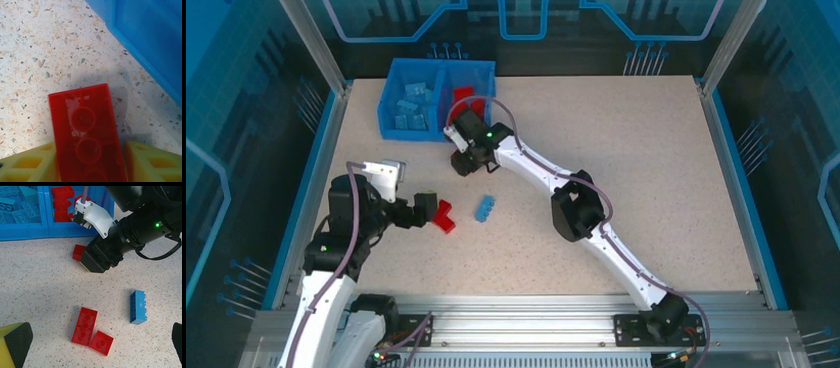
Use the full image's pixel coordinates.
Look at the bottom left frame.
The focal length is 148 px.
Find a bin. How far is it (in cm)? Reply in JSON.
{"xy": [47, 212], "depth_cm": 30.2}
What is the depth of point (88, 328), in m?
0.261
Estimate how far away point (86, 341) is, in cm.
24.9
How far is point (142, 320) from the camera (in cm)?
27.8
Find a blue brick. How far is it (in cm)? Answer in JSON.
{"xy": [138, 306], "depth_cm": 28.9}
